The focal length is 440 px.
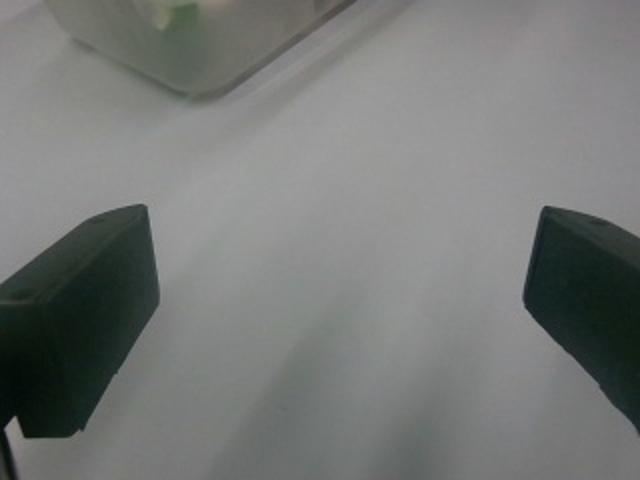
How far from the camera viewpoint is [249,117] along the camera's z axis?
8.24 inches

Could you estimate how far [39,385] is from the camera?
0.215ft

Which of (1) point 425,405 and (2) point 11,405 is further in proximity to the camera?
(1) point 425,405

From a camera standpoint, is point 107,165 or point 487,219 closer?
point 487,219

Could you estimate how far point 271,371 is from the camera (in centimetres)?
13.4

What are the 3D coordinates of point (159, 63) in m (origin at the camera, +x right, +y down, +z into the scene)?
(-0.077, -0.084, 0.205)

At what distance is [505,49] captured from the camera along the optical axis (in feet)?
0.77

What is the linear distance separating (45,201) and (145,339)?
0.285 feet

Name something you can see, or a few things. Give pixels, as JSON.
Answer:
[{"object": "clear plastic tub", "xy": [191, 51]}]

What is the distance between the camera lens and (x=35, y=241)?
0.17 metres

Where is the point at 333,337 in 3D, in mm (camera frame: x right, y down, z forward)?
(4, 31, 140)

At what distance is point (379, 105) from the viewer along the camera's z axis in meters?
0.21

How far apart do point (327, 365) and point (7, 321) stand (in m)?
0.09

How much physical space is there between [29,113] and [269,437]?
206 millimetres

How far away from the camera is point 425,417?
0.408 ft

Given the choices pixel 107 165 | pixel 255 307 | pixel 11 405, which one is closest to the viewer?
pixel 11 405

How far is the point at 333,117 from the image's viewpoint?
207 mm
